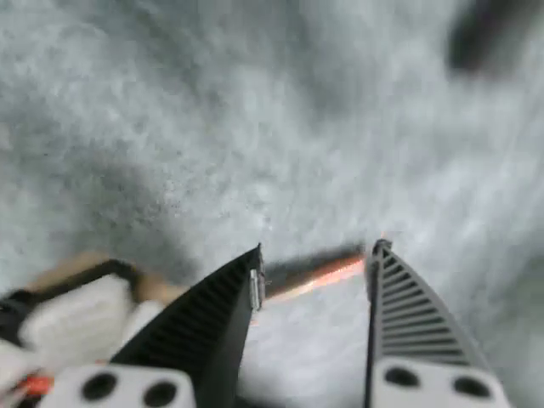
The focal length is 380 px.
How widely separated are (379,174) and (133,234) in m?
0.113

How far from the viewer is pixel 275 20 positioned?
137mm

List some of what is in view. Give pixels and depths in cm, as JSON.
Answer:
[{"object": "copper bolt", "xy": [314, 274], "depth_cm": 18.2}]

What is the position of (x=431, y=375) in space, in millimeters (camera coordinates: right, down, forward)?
(30, 32, 72)

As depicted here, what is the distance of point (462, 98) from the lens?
0.475ft

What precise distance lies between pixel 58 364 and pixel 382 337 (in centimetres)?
18.1

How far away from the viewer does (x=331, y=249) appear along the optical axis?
0.176m

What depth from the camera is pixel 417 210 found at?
16.5cm

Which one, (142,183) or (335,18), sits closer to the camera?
(335,18)

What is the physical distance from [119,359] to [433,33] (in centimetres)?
14.1

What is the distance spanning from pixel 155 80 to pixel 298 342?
0.144 metres

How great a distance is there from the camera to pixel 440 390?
6.9 cm

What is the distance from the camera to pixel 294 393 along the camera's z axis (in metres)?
0.220

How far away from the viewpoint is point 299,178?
0.161 m

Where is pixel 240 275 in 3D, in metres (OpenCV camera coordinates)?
(-0.009, 0.021, 0.118)

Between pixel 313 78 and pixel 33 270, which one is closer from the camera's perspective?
pixel 313 78

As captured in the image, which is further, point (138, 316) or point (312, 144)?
point (138, 316)

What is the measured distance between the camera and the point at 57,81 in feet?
0.488
